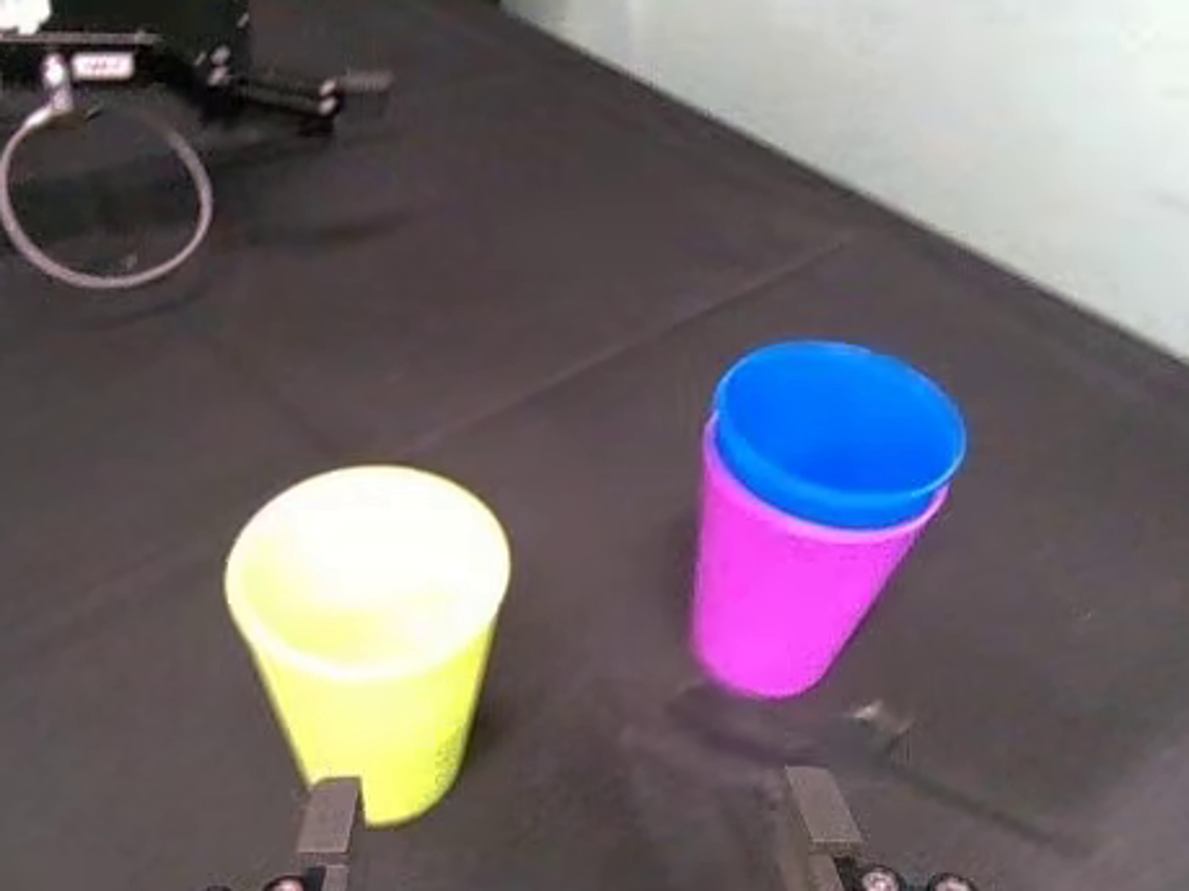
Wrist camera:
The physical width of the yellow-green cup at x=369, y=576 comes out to 5.9 centimetres.
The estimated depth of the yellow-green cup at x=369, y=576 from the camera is 26.8 centimetres.
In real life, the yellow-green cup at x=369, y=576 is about 8.5 centimetres long.
